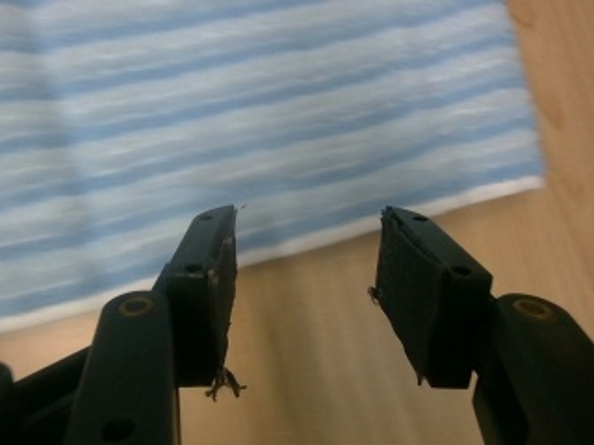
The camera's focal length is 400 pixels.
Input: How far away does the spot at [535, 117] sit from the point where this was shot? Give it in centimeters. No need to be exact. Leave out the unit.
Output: 20
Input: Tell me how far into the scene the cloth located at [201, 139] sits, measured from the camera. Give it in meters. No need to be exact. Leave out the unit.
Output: 0.16
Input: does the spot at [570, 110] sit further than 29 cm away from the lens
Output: no
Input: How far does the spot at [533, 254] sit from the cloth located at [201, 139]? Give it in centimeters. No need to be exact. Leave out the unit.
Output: 16
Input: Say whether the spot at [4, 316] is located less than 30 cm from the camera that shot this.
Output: yes
